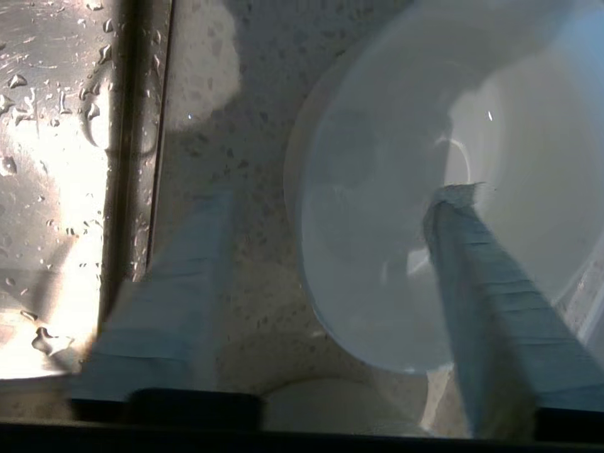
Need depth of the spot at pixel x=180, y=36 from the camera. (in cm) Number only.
12.9

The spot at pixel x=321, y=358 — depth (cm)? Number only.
18.9

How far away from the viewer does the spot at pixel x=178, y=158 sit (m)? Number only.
0.142

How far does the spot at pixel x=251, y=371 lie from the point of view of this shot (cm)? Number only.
18.1

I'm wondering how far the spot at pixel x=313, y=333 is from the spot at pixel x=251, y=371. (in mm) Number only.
32

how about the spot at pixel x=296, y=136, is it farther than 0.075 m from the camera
yes

